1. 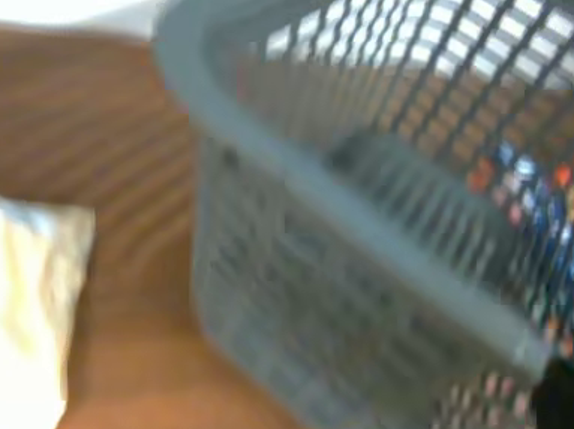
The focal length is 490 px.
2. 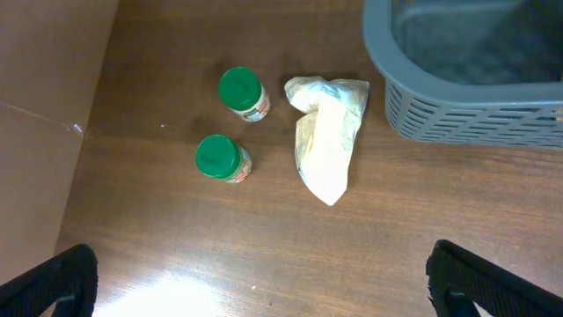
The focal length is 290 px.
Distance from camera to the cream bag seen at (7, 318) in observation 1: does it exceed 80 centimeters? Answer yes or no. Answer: No
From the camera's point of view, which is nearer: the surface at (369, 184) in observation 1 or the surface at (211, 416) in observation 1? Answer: surface at (211, 416) in observation 1
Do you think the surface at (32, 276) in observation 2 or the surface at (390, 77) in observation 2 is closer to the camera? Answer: surface at (32, 276) in observation 2
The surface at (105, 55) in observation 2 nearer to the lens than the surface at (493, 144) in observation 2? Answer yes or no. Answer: No
